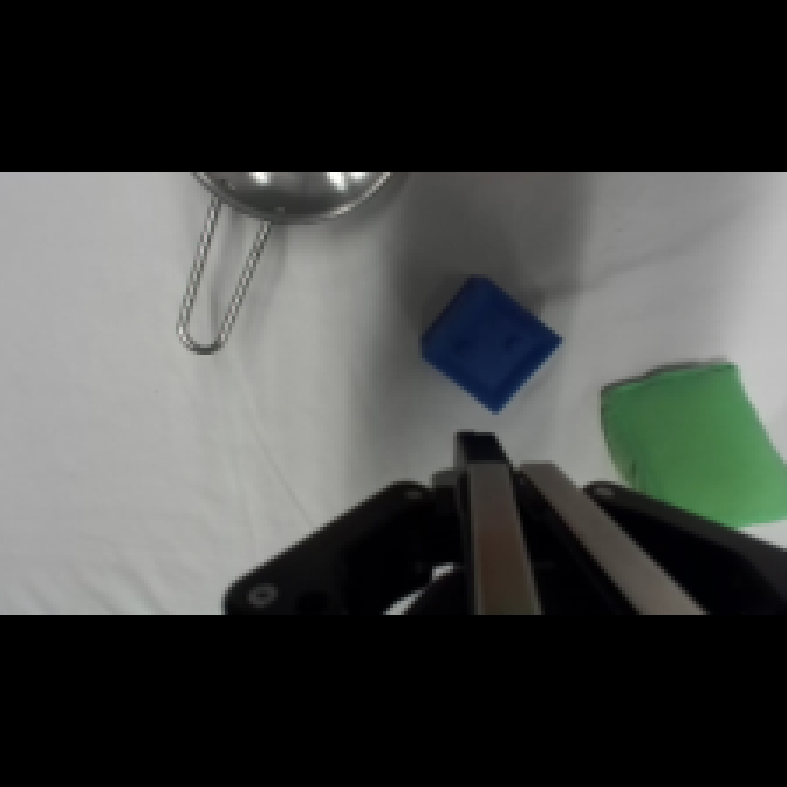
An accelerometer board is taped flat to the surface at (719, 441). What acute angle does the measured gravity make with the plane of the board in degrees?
48°.
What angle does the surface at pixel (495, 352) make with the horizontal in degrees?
3°.
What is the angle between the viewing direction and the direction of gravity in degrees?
16°.
